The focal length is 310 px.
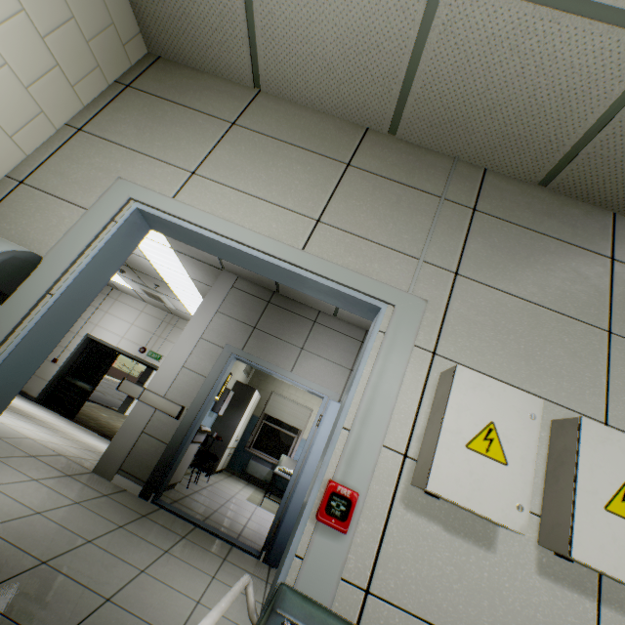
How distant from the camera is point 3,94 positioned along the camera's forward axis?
164 centimetres

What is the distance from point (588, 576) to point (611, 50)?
2.17 metres

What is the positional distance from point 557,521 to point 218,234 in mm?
1954

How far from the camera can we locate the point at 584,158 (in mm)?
1753

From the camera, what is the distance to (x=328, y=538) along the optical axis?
46.4 inches

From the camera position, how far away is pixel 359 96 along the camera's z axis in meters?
1.96

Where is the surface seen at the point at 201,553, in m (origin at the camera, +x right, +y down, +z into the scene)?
(-1.14, 2.47, 3.21)

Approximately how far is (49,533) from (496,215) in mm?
3874

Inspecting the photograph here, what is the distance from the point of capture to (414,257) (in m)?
1.72

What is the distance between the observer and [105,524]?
113 inches

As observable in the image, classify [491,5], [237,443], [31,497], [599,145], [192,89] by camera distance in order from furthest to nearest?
[237,443] → [31,497] → [192,89] → [599,145] → [491,5]

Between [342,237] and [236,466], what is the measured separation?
855 cm

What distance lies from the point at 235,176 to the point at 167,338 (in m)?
9.13

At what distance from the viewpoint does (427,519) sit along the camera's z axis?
1.24 meters

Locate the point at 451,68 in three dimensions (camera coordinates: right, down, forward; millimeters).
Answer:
(735, -1287, 1650)

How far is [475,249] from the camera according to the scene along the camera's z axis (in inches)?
69.5

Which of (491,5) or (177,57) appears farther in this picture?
(177,57)

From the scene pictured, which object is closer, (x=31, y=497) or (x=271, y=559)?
(x=31, y=497)

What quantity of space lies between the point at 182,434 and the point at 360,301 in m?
3.68

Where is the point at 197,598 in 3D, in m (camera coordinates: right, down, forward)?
(-0.90, 2.24, 2.45)

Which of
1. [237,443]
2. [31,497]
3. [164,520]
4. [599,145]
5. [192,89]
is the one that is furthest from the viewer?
[237,443]

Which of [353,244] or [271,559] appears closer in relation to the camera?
[353,244]

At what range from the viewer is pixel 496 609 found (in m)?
1.14
